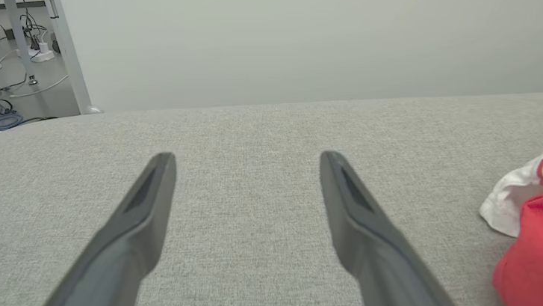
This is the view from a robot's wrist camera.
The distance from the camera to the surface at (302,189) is 30 cm.
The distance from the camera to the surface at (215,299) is 22 cm.
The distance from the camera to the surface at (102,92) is 69 cm.
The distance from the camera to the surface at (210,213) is 28 cm.
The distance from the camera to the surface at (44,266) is 24 cm.
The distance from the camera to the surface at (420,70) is 69 cm.
